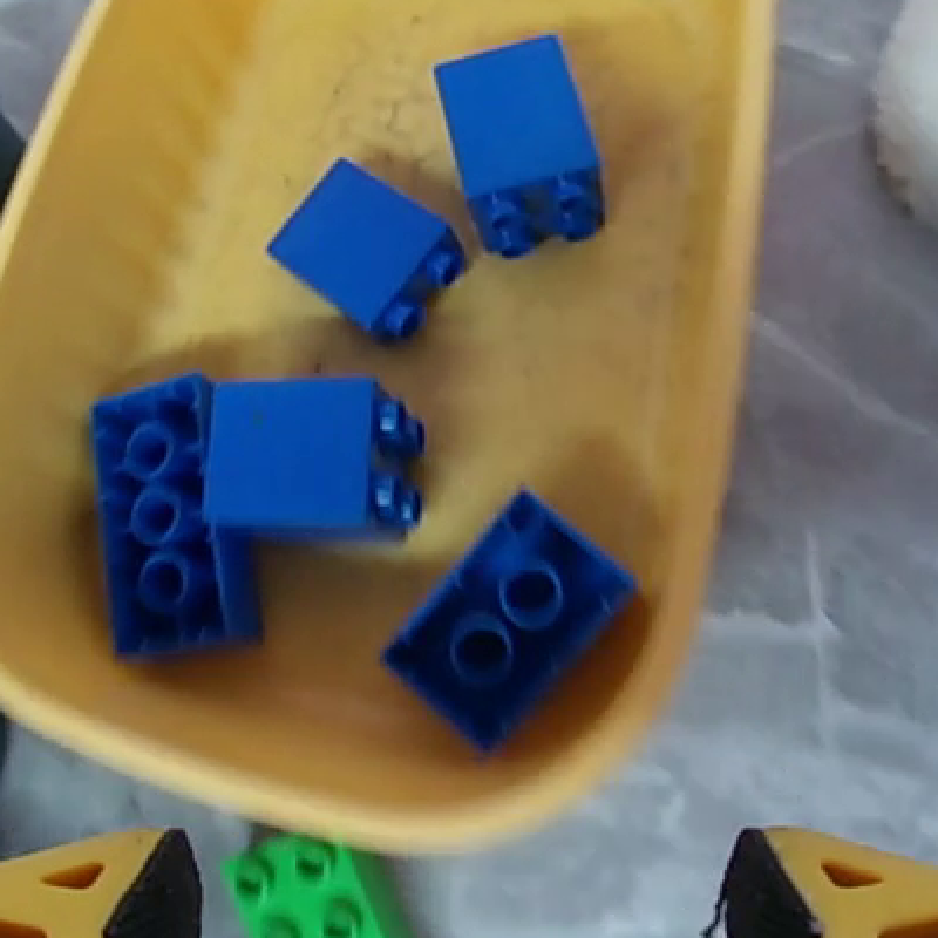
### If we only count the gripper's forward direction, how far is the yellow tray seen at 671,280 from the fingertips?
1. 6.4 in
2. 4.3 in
1

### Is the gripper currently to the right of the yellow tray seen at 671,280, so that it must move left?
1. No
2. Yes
1

